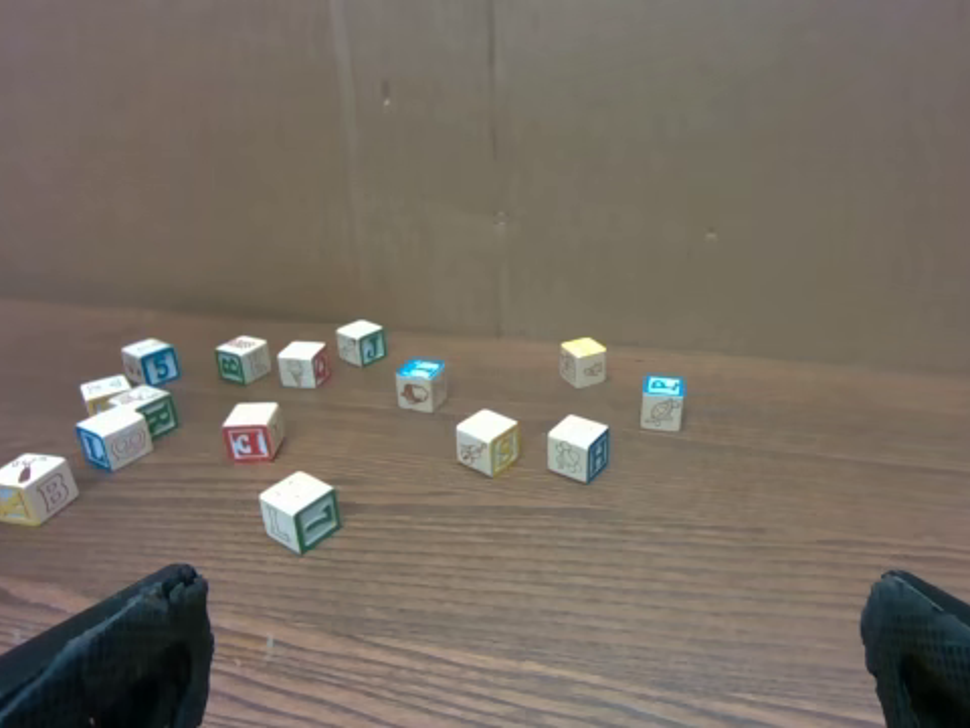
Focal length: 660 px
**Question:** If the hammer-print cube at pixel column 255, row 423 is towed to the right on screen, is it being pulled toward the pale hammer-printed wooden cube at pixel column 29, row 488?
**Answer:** no

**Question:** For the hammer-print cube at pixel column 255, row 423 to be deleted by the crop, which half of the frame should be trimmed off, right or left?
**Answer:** left

